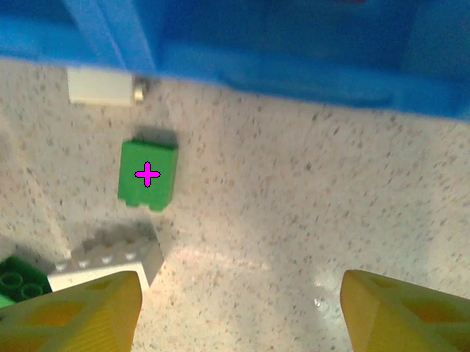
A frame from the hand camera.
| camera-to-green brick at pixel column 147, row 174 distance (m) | 0.177 |
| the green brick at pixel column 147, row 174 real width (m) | 0.033 |
